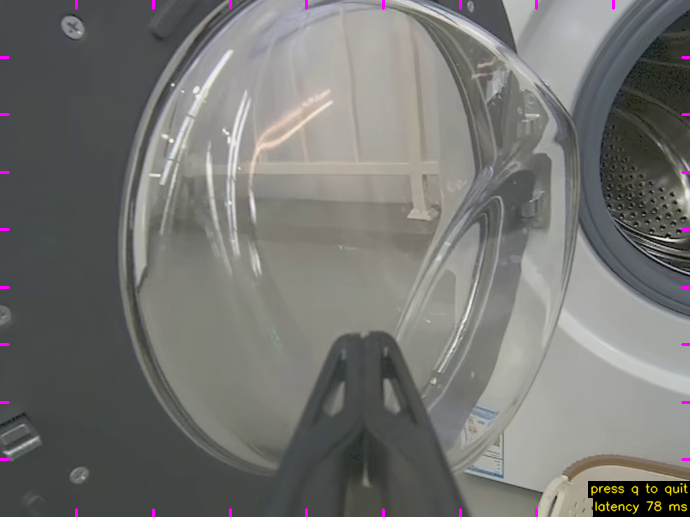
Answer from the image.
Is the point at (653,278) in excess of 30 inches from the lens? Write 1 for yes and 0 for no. 0
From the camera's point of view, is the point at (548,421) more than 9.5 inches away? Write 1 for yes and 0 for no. 1
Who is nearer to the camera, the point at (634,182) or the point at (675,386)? The point at (675,386) is nearer.
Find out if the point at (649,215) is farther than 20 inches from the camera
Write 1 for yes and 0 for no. 1
